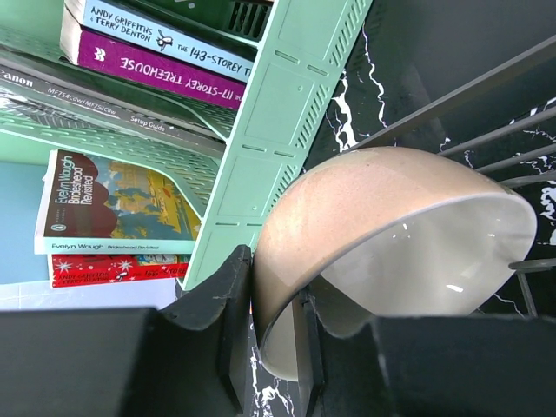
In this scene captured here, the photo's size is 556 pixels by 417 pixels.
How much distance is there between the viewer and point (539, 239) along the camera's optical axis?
0.190 m

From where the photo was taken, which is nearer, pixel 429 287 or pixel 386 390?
pixel 386 390

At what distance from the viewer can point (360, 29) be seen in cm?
29.4

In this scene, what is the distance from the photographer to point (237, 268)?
114 mm

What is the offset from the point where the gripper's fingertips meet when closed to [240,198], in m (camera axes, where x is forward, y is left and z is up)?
(0.173, 0.035, 0.032)

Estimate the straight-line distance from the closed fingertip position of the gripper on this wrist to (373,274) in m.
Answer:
0.062

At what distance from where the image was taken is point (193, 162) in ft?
1.457

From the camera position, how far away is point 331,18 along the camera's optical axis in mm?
274

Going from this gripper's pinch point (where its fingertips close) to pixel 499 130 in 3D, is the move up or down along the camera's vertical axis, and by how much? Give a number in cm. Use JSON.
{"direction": "up", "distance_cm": 6.9}

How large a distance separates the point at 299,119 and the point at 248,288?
0.228 m

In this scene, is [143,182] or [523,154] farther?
[143,182]

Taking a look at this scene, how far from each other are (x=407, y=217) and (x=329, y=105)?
25.0cm

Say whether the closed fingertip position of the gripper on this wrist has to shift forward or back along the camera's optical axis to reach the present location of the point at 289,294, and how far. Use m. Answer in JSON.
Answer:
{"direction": "back", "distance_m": 0.048}

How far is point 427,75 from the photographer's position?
0.805 ft

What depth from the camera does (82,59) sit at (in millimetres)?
227

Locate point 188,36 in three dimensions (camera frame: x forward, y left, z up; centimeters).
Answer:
(25.9, 6.9, 13.5)

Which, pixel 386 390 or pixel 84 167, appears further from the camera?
pixel 84 167

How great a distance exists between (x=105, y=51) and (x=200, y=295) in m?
0.218

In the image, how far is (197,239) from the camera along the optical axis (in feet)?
1.061

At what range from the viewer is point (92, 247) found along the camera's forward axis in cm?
29.7

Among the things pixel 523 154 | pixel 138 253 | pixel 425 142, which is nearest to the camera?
pixel 523 154

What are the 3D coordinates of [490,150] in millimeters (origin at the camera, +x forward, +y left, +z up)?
(212, -133, 39)

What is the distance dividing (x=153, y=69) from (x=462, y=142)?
22.8 cm

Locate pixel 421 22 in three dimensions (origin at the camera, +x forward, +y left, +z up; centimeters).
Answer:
(25.1, -10.7, 14.2)

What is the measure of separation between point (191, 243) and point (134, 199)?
0.076 metres

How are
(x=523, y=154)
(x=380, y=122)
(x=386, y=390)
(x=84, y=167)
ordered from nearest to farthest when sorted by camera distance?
(x=386, y=390) → (x=523, y=154) → (x=380, y=122) → (x=84, y=167)

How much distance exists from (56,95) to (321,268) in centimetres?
24.7
